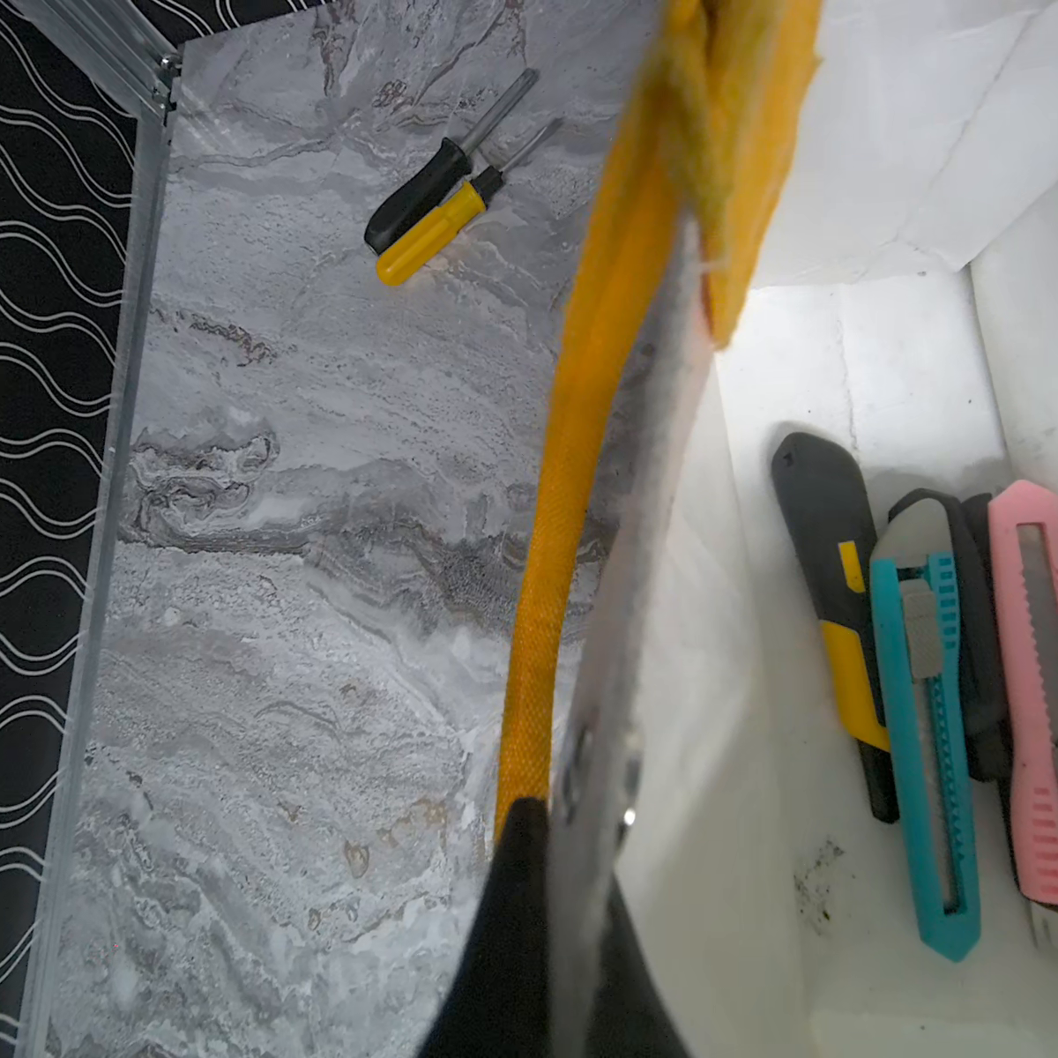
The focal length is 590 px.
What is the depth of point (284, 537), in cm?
34.6
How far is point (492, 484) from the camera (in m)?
0.32
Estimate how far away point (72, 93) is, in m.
0.44
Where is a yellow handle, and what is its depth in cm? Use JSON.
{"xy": [425, 240], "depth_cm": 35.0}
